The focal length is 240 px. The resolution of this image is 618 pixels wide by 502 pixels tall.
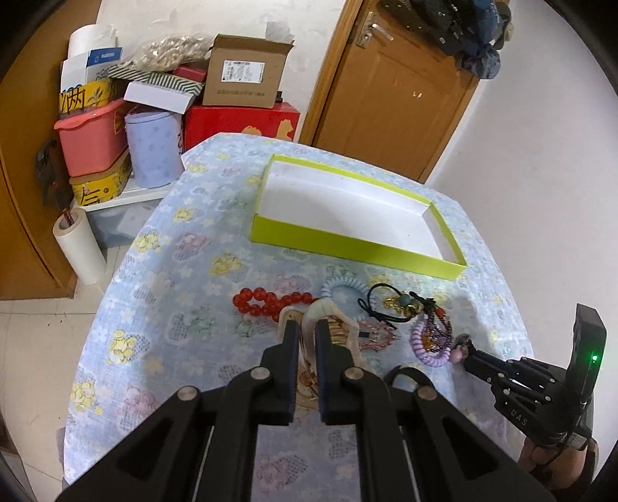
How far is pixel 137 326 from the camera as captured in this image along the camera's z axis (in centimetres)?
14.8

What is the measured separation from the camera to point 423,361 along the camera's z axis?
0.639ft

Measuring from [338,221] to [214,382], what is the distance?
9.15 inches

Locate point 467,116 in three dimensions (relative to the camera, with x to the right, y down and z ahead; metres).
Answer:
(0.994, -0.914, 0.990)

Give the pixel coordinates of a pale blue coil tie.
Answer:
(342, 284)

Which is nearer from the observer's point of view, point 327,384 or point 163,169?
point 327,384

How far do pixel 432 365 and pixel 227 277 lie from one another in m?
0.212

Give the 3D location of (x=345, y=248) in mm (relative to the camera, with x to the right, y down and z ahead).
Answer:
(41, -17, 244)

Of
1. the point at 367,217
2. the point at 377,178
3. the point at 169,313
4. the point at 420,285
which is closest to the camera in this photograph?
the point at 169,313

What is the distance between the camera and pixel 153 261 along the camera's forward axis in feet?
0.623

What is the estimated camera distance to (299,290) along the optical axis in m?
0.215

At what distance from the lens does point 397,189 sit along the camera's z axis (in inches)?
13.91

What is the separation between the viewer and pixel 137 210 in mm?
645

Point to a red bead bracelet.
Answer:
(267,301)

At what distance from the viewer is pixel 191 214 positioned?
241mm

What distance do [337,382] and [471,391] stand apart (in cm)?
22.8

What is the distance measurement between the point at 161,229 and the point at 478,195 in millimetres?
1508

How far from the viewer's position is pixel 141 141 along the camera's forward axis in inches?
19.96

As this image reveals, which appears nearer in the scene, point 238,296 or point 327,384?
point 327,384
